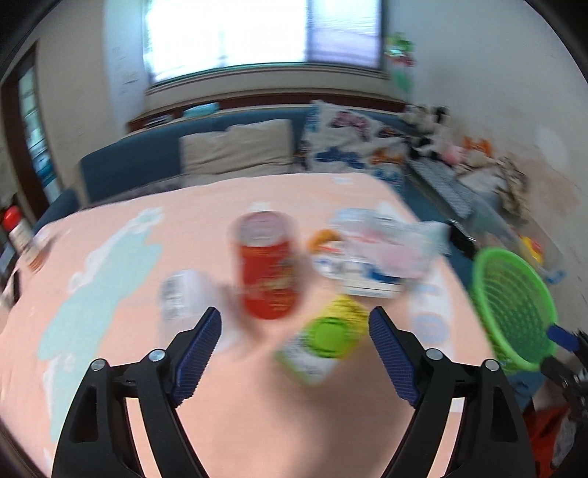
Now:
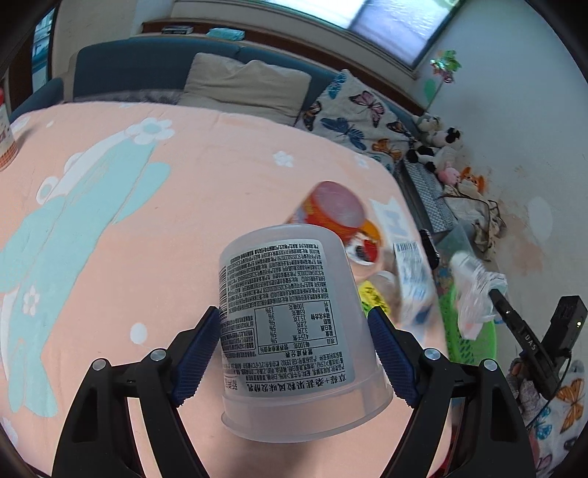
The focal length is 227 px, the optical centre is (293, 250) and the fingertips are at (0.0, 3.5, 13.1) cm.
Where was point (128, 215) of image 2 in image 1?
[134, 289]
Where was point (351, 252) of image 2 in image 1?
[327, 271]
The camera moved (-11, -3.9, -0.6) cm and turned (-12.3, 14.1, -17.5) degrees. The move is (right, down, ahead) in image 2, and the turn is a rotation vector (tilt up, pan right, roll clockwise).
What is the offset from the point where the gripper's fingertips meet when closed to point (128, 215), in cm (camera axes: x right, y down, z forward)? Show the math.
Match in image 1: (134, 289)
Lens distortion: too large to triangulate
Depth by eye ≈ 22.8 cm
Right of the camera ≈ -20.8 cm
Down from the camera ≈ -4.4 cm
From the fingertips = (right, down, depth) − fingertips = (-20.8, -4.4, 22.8) − (0.0, 3.5, 13.1) = (-20.8, -7.9, 9.7) cm
Would closing now pinch that exact spot? no
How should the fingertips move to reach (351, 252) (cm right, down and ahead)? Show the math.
Match in image 1: (327, 271)
Lens distortion: small
Without the rotation = (327, 271) rotated by (12.3, -14.1, 17.5) degrees = (271, 223)
Shift in x = 271 − 351 = -80 px
Pixels from centre = 271 − 293 = -22 px
Depth = (focal length × move right − pixels from centre × move ahead) / shift = (227 × (-11) − (-22) × (-0.6)) / (-80) = (-2497 − 13.2) / (-80) = -2510.2 / (-80) = 31.4 cm
Right of the camera ≈ 8.3 cm
Down from the camera ≈ 0.3 cm
From the fingertips = (right, down, depth) − fingertips = (8.3, 0.3, 31.4) − (0.0, 3.5, 13.1) = (8.3, -3.2, 18.3) cm
Would closing now pinch that exact spot? no
